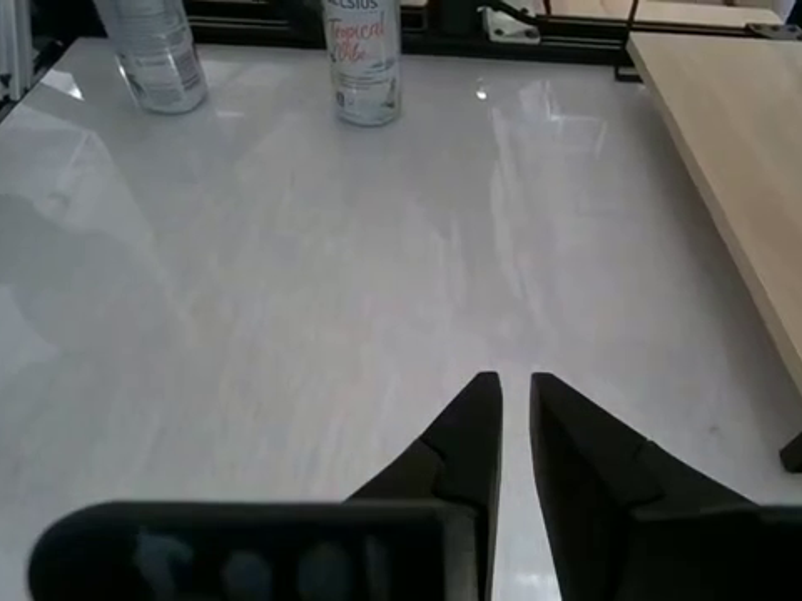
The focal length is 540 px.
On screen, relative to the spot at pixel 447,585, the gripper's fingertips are higher.
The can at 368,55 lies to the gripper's left.
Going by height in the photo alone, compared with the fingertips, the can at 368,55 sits higher.
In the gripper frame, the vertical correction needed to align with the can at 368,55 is 3.5 inches up.
